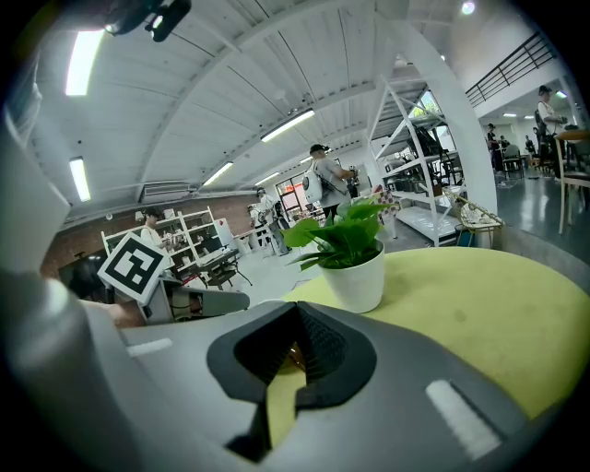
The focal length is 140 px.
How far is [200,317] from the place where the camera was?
12.5cm

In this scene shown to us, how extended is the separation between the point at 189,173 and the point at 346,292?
4.208 metres

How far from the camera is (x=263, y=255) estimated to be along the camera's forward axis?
3.645 m

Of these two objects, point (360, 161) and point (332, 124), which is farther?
point (360, 161)

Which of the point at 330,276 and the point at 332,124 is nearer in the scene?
the point at 330,276

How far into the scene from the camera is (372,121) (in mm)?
2566

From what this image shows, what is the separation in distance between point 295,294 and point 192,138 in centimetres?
300.1

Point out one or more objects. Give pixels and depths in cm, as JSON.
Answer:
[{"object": "white pot", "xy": [355, 277], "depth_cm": 16.6}]

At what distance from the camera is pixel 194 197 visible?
11.762ft

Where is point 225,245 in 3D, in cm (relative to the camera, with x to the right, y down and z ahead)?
(-213.7, 36.1, 388.1)

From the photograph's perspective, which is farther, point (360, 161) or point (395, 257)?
point (360, 161)

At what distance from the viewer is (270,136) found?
233.3 cm

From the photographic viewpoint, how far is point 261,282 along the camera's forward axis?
2.060 metres

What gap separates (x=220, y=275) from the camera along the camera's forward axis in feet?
6.193

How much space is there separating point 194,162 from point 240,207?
213.8 cm

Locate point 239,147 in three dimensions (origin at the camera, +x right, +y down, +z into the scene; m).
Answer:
(-1.348, -2.011, 2.817)

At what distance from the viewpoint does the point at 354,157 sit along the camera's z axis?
12.903 feet

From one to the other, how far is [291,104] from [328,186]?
1.863 m
